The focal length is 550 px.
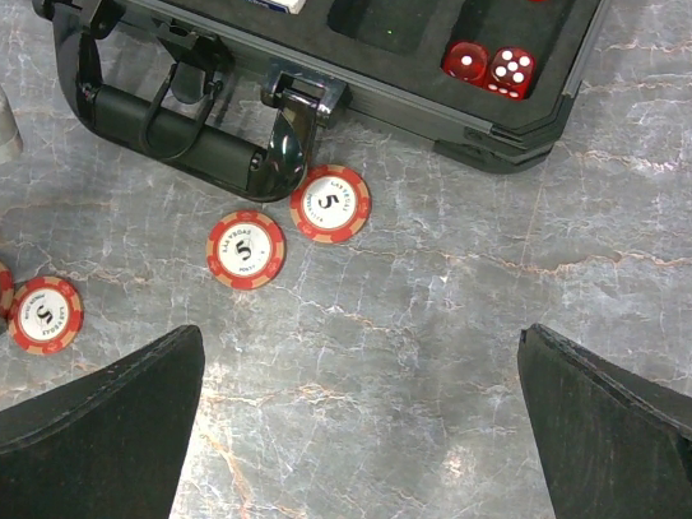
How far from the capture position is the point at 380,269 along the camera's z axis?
0.881 ft

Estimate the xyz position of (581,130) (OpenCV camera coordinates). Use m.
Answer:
(0.116, -0.063, 0.267)

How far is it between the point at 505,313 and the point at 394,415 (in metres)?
0.07

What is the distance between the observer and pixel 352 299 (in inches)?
10.55

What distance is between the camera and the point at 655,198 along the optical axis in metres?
0.26

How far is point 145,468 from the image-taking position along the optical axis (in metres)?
0.11

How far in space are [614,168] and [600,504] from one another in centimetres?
20.6

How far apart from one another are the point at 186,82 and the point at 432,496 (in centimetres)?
22.7

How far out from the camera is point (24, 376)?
28.3 cm

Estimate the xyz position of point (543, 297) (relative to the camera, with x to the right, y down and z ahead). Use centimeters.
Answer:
(9.4, 1.8, 25.7)

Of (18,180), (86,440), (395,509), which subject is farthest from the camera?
(18,180)

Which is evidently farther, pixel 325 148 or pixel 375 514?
pixel 325 148

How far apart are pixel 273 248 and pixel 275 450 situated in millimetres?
98

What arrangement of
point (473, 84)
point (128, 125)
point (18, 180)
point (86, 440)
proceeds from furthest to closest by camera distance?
point (18, 180)
point (128, 125)
point (473, 84)
point (86, 440)

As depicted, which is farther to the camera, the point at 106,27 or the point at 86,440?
the point at 106,27

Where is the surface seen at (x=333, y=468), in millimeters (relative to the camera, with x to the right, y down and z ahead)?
(-6, 98, 256)

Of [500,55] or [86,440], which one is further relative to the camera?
[500,55]

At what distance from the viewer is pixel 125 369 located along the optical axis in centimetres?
10.9

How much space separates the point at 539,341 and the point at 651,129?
0.614ft

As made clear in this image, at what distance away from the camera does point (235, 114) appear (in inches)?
11.45

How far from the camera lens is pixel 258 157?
26.1 centimetres

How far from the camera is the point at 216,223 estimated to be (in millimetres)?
283

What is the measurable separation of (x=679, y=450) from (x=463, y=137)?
0.587 feet
